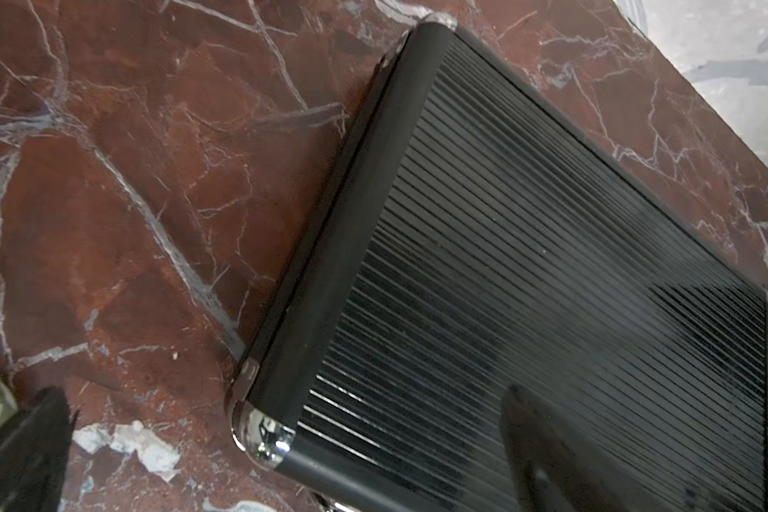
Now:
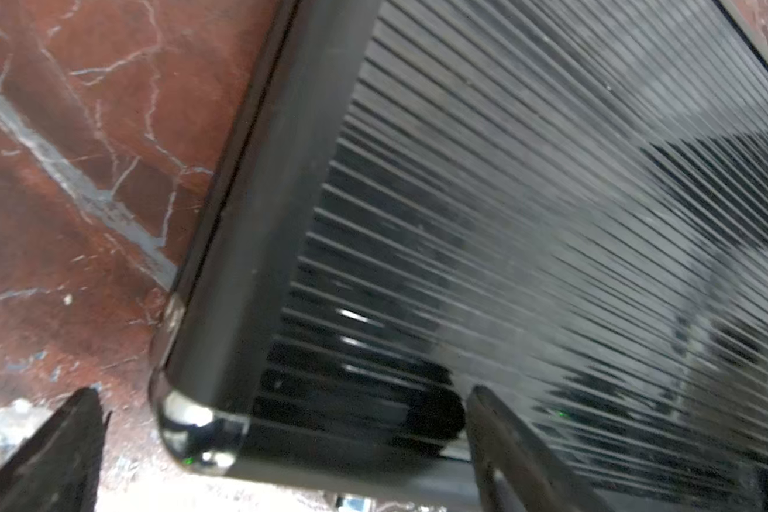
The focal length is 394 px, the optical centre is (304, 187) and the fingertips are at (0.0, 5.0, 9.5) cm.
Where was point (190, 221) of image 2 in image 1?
[256, 312]
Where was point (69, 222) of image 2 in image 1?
[184, 304]
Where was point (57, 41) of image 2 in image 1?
[193, 191]
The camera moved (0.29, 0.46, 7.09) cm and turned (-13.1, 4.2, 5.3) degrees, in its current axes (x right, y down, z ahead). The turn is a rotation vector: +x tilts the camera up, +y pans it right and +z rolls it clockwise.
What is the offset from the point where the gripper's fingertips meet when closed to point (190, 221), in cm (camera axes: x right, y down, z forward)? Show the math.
In image 1: (256, 312)
Lens distortion: small
Corrected for the turn = (256, 312) rotated by (13.1, -4.2, -5.3) degrees = (236, 224)
Disparity in x = 236 − 190 = 46 px
Pixels from centre = 236 − 304 = -68 px
Depth = (focal length × move right − pixels from centre × move ahead) / disparity = (394 × 0.29 − (-68) × 7.09) / 46 = (114.26 − (-482.12)) / 46 = 596.38 / 46 = 13.0 cm
Right of the camera = (x − centre x) × depth / focal length = (190 − 304) × 13.0 / 394 = -3.8 cm
Down from the camera = (y − centre y) × depth / focal length = (221 − 187) × 13.0 / 394 = 1.1 cm
From the fingertips = (right, down, depth) − fingertips = (-3.8, 1.1, 13.0) − (0.0, 5.0, 9.5) = (-3.8, -3.9, 3.5) cm
Between the fingers? no
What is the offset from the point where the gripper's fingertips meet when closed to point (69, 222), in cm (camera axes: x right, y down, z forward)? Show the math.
In image 1: (184, 304)
Lens distortion: small
Corrected for the turn = (184, 304) rotated by (13.1, -4.2, -5.3) degrees = (165, 224)
Disparity in x = 165 − 69 = 96 px
Pixels from centre = 165 − 304 = -139 px
Depth = (focal length × move right − pixels from centre × move ahead) / disparity = (394 × 0.29 − (-139) × 7.09) / 96 = (114.26 − (-985.51)) / 96 = 1099.77 / 96 = 11.5 cm
Right of the camera = (x − centre x) × depth / focal length = (69 − 304) × 11.5 / 394 = -6.9 cm
Down from the camera = (y − centre y) × depth / focal length = (222 − 187) × 11.5 / 394 = 1.0 cm
From the fingertips = (right, down, depth) − fingertips = (-6.9, 1.0, 11.5) − (0.0, 5.0, 9.5) = (-6.9, -4.0, 2.0) cm
Between the fingers? no
